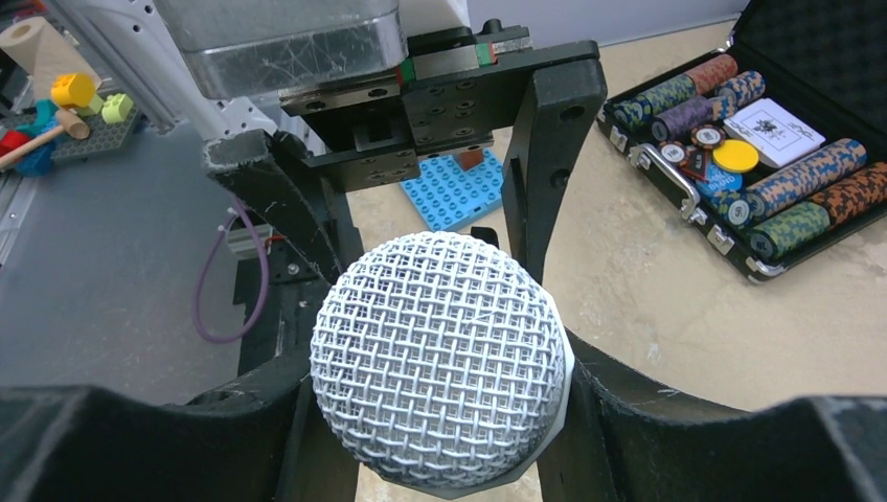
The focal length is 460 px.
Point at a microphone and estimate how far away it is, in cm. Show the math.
Location: (441, 355)
Edge pixels: (342, 275), (540, 453)
Size in pixels = sqrt((540 - 342)**2 + (453 - 275)**2) = 266 px
Real size ~ 5.2 cm
Distance = focal length * real size / size in pixels = 460 * 5.2 / 266 = 9.0 cm
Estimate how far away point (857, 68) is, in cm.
51.6
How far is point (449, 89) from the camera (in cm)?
14.1
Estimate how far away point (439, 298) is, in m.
0.089
